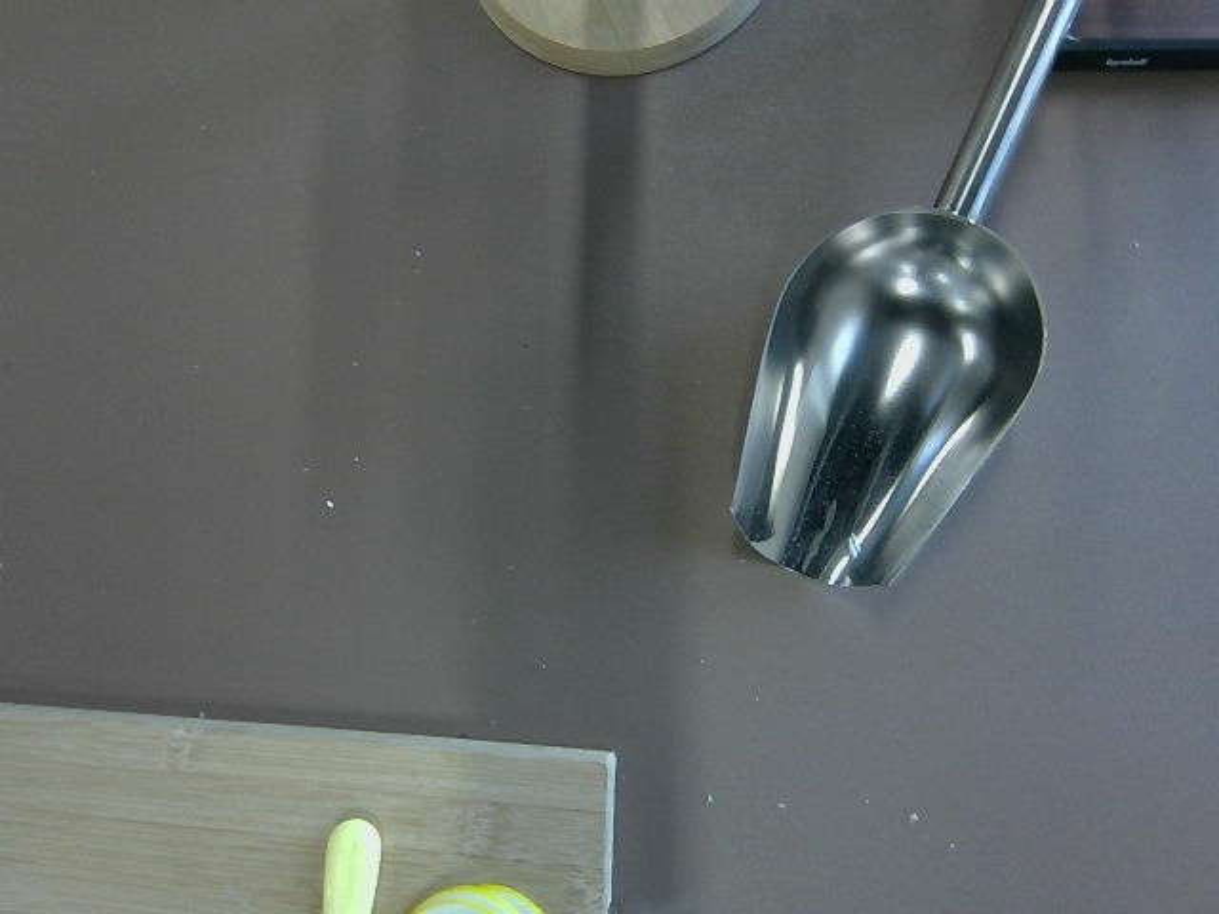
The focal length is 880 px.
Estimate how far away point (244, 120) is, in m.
0.415
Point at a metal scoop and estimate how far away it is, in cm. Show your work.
Position in the image: (907, 334)
Edges: (849, 227), (1040, 360)
Size in pixels = sqrt((1040 - 849)^2 + (360 - 227)^2) = 233 px
Real size ≈ 8.5 cm
Depth = focal length * real size / size in pixels = 880 * 8.5 / 233 = 32.1 cm
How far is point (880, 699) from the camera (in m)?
0.359
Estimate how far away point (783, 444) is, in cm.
34.5
